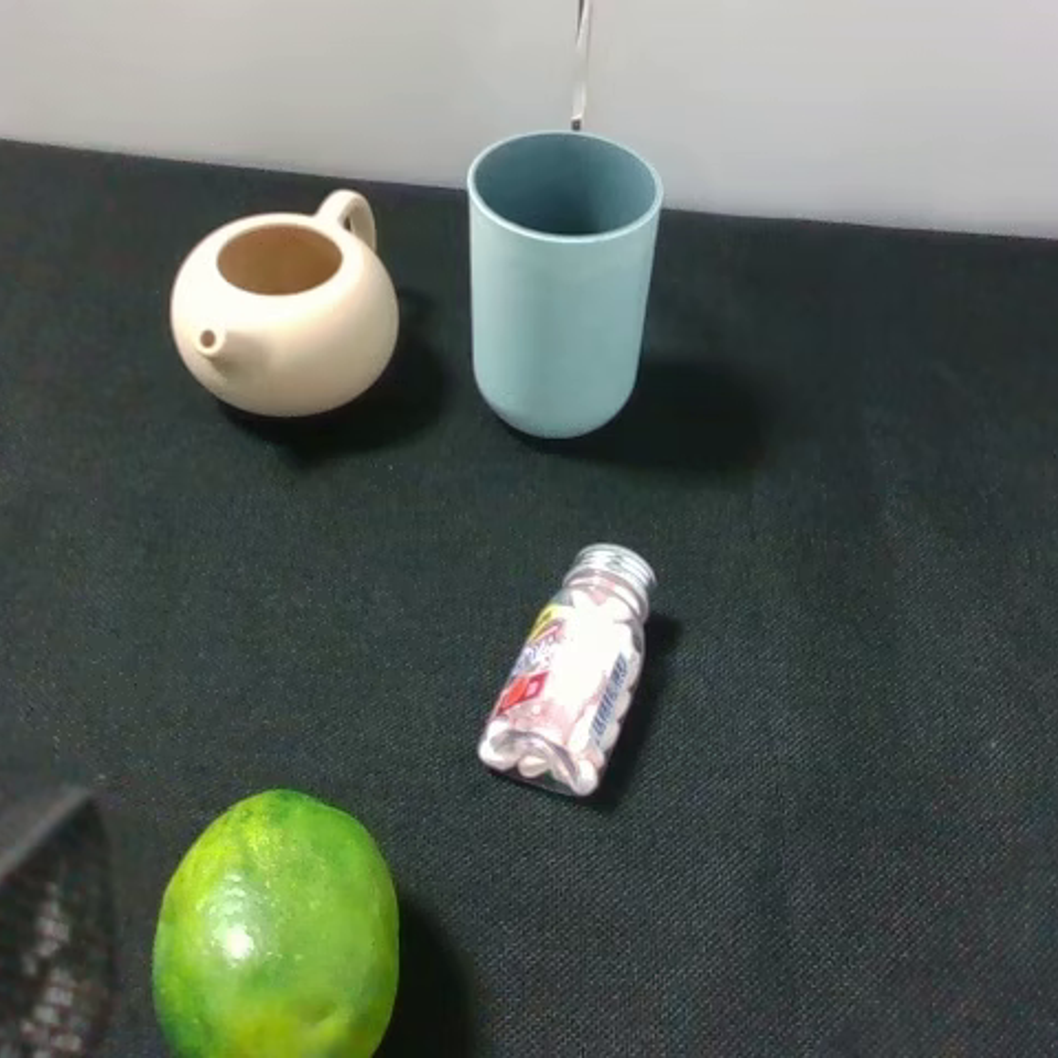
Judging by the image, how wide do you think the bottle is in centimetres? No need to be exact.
roughly 4 cm
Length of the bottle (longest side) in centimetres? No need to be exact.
Around 9 cm long.
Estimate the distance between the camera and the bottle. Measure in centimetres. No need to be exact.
Depth: 41 cm.
